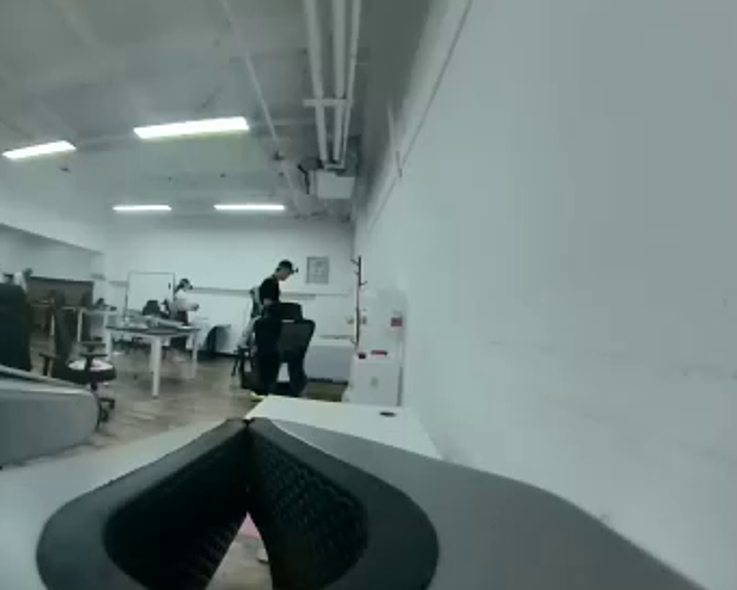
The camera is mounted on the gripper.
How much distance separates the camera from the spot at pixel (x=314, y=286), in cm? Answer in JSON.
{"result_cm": 513.6}

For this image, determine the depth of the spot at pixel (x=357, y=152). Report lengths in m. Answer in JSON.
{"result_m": 4.171}

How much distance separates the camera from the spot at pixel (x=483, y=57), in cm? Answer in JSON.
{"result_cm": 96.2}

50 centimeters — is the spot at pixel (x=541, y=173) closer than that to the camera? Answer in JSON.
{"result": false}

